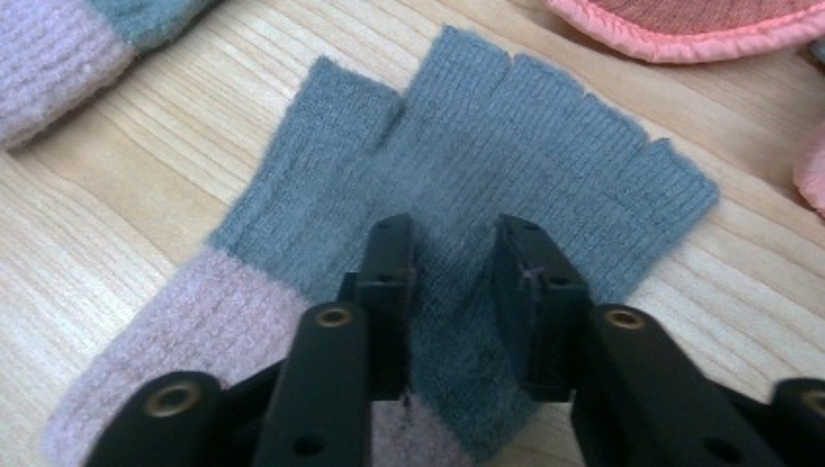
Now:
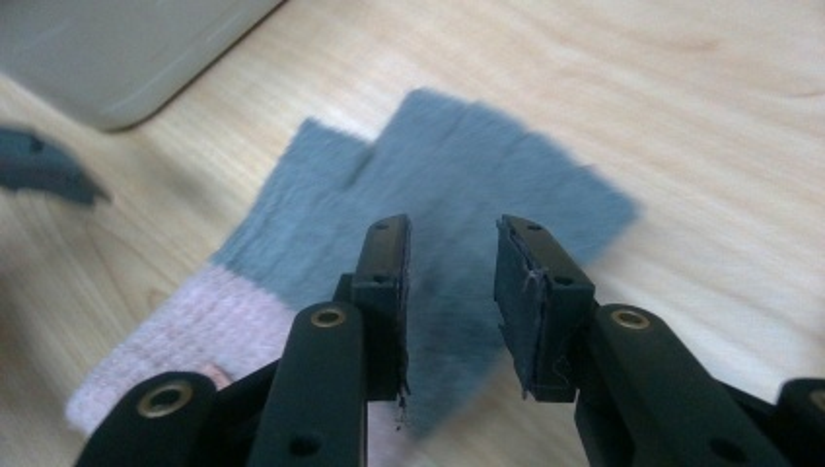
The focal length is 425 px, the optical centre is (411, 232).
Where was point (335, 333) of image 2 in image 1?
on the gripper
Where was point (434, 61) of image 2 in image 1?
out of view
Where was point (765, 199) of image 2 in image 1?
out of view
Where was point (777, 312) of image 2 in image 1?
out of view
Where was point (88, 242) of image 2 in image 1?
out of view
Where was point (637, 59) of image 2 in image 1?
out of view
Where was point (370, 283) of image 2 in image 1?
on the gripper
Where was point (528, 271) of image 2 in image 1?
on the gripper
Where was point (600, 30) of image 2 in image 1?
out of view
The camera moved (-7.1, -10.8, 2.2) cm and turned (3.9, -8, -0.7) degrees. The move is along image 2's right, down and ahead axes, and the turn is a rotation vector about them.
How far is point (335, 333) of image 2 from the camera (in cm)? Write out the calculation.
Same point in image 1: it moves with the camera, so can't triangulate
Depth ≈ 6.4 cm
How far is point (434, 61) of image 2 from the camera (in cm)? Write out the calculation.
Same point in image 1: out of view, so can't triangulate
Depth ≈ 19.3 cm
